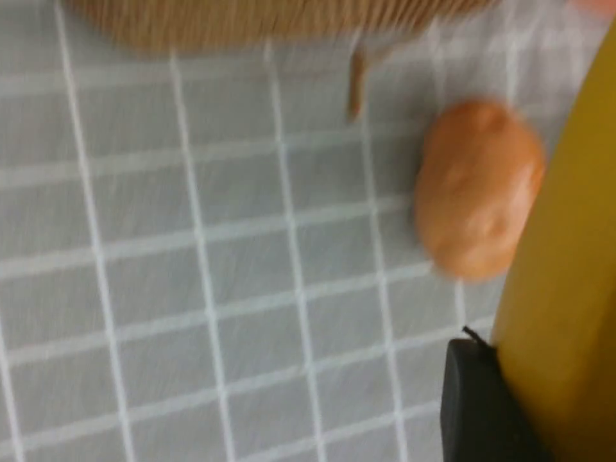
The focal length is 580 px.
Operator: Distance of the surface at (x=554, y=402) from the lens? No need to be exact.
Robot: approx. 8 cm
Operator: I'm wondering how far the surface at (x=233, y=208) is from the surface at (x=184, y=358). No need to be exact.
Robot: approx. 8 cm
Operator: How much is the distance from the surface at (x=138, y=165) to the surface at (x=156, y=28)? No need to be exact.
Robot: approx. 7 cm
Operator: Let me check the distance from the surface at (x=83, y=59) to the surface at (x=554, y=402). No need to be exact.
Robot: approx. 26 cm
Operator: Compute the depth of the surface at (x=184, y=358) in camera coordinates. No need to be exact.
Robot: approx. 29 cm
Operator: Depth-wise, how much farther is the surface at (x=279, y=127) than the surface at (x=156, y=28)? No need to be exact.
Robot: approx. 5 cm
